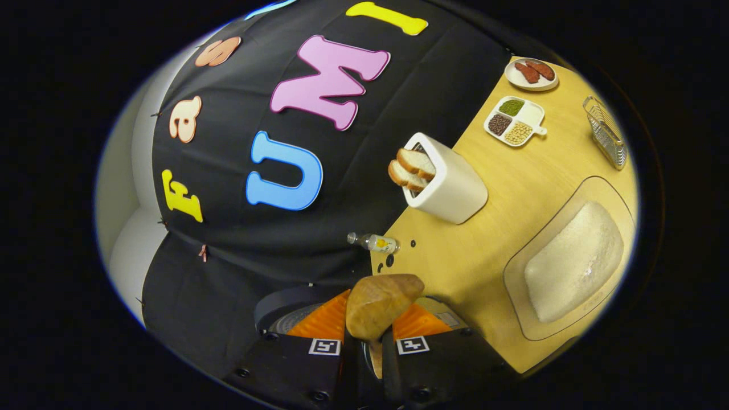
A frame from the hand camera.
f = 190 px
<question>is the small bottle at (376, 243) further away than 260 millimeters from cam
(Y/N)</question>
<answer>Y</answer>
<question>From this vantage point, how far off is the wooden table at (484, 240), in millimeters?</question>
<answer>about 340 millimeters</answer>
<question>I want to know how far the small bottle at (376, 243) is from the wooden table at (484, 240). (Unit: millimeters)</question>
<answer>about 356 millimeters</answer>
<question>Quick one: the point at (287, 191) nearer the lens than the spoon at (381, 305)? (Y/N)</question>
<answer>N</answer>
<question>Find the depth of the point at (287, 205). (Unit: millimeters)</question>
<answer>about 732 millimeters</answer>
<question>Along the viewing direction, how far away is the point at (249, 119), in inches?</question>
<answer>about 19.4 inches</answer>
